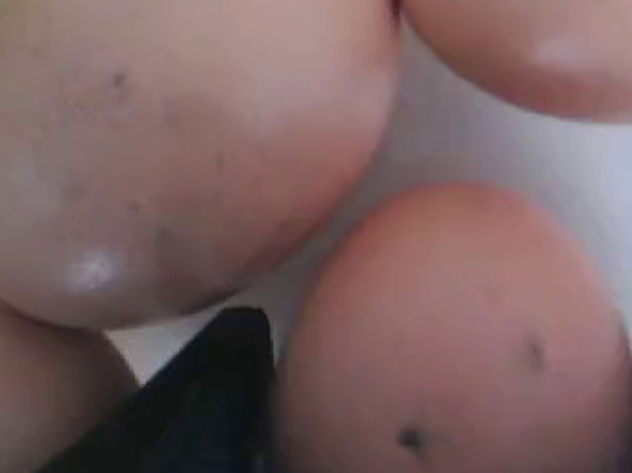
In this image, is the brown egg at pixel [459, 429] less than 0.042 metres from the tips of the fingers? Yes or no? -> yes
